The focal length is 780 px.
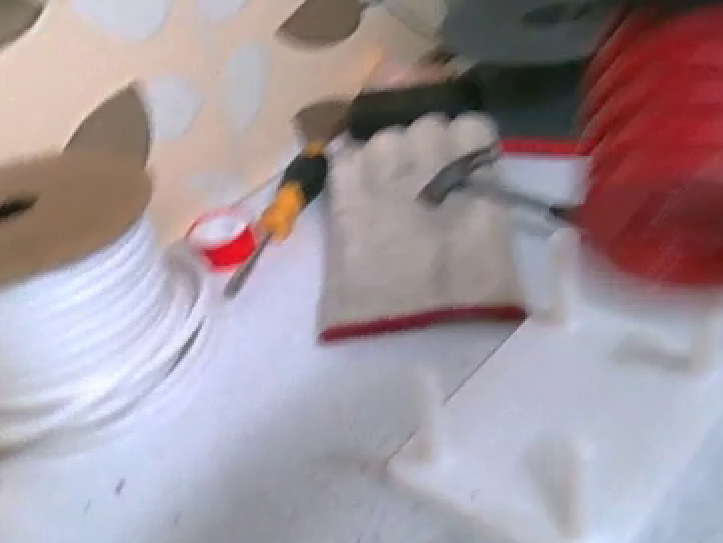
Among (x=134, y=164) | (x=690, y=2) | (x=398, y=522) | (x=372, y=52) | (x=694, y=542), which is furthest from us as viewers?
(x=372, y=52)

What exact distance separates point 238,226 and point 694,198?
0.500 meters

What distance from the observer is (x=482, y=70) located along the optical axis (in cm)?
75.3

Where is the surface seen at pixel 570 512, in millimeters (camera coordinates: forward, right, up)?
(344, 94, -108)

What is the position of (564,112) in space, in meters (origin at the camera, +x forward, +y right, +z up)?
(0.667, 0.168, 0.131)

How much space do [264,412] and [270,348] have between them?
5.9cm

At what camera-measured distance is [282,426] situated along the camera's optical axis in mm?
445

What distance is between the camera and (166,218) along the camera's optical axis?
0.648m

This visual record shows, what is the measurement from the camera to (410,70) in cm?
77.5

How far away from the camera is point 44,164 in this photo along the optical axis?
20.92 inches

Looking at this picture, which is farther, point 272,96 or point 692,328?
point 272,96

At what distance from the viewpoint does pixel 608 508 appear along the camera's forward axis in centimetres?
34.5

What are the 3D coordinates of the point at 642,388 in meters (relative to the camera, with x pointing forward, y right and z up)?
(0.410, 0.148, -0.062)

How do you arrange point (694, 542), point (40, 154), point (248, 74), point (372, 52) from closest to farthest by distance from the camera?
point (694, 542) < point (40, 154) < point (248, 74) < point (372, 52)

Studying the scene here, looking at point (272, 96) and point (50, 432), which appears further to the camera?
point (272, 96)

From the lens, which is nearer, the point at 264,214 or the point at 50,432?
the point at 50,432

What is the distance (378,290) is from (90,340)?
0.182 meters

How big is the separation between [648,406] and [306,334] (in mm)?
216

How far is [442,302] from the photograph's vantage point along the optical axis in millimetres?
485

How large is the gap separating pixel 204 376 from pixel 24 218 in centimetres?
14.6

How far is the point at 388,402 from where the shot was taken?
44.5 centimetres

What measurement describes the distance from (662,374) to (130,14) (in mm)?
455

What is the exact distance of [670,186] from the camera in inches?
4.48
